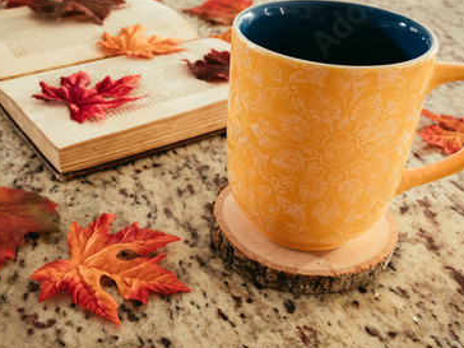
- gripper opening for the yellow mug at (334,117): 10.5 cm
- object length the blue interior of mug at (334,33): 9.8 cm
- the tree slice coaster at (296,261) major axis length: 8.7 cm
